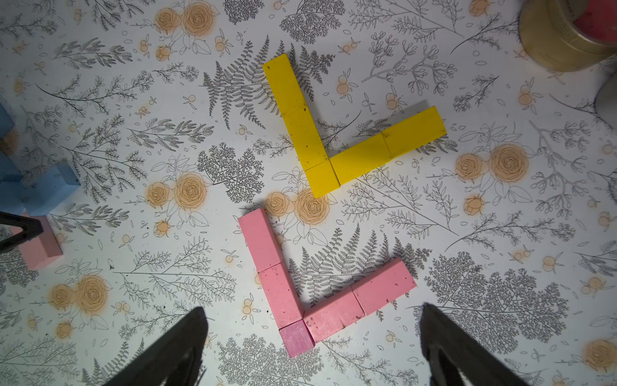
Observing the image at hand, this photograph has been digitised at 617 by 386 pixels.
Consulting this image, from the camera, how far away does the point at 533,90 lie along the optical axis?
23.4 centimetres

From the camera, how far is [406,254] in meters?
0.24

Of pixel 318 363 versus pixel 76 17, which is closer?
pixel 318 363

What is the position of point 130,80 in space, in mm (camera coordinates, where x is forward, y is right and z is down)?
(272, -228, -134)

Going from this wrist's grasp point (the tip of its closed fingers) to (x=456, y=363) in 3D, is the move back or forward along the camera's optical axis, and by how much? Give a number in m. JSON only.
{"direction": "back", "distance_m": 0.028}

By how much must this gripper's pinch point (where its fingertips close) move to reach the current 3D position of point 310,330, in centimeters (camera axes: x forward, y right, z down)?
(13.8, -0.2, 8.6)

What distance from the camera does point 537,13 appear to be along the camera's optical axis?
0.22 metres

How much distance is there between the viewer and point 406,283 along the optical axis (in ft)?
0.74

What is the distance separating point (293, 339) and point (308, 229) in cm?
11.0

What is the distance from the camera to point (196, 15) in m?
0.27

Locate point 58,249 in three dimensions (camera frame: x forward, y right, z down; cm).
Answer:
(27.2, -31.8, 6.4)

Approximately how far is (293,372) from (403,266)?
16.9cm

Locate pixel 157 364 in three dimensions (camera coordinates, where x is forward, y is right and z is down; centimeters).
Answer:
(6.9, -4.9, 5.0)

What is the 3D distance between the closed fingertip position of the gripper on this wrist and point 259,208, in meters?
0.16

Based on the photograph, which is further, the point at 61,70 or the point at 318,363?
the point at 61,70

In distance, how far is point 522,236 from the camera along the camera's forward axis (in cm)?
23.2

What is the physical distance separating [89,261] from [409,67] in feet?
1.46

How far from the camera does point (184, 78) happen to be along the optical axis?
0.877ft

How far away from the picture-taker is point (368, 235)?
0.806 feet

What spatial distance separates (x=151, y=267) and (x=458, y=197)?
0.37 metres

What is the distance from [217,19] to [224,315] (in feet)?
1.10

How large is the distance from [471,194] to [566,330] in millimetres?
163

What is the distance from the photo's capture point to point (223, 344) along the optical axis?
0.840ft

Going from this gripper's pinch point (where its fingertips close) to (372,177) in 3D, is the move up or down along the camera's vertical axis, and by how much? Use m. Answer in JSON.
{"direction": "up", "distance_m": 0.069}
